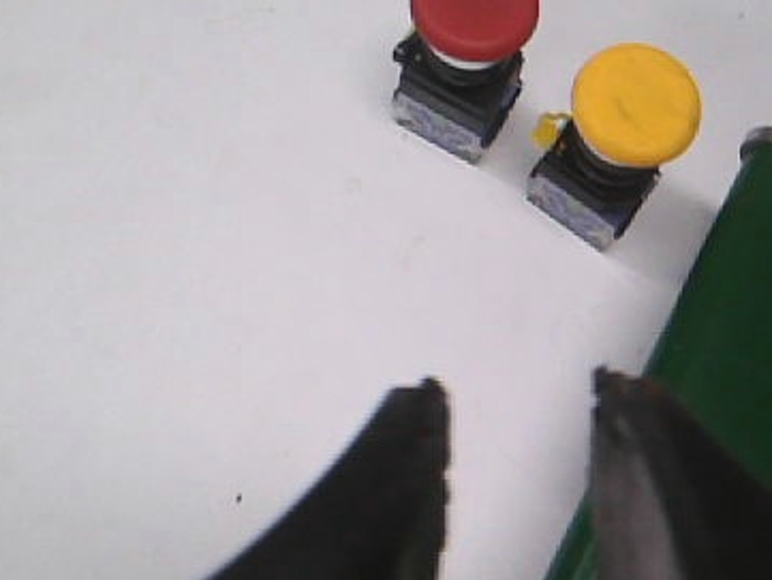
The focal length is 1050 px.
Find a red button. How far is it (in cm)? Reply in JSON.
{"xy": [475, 1], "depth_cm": 30.7}
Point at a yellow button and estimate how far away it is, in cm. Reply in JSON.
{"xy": [636, 97], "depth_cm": 30.2}
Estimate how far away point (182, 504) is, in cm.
31.5
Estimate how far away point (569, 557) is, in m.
0.263
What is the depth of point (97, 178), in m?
0.349
